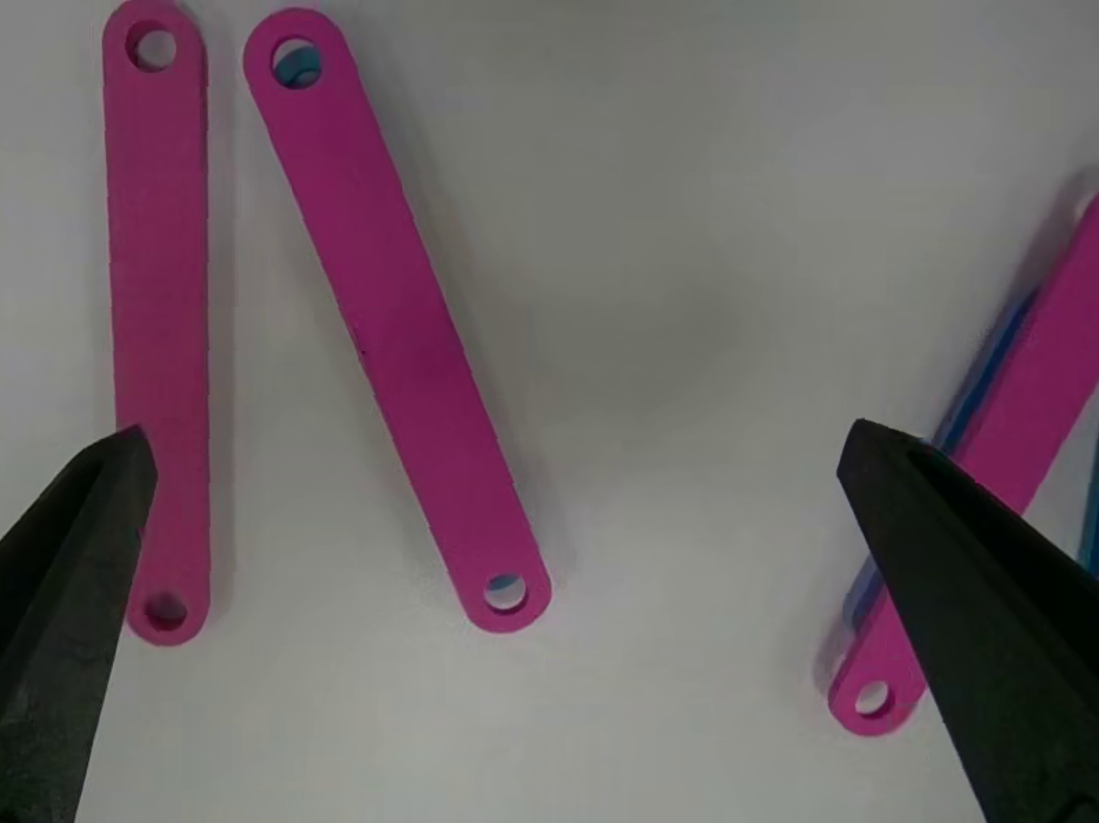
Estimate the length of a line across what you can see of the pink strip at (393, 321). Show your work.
Real size ≈ 2.0 cm
Opposite edges: (352, 339), (444, 301)
Apparent size = sqrt((444 - 352)^2 + (339 - 301)^2) = 100 px
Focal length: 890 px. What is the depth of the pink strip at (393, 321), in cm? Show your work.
Depth = focal length * real size / apparent size = 890 * 2.0 / 100 = 17.8 cm
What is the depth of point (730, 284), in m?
0.19
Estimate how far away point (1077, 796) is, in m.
0.08
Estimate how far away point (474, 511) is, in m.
0.19
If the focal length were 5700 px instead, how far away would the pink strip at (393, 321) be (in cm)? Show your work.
Depth = focal length * real size / apparent size = 5700 * 2.0 / 100 = 114.0 cm
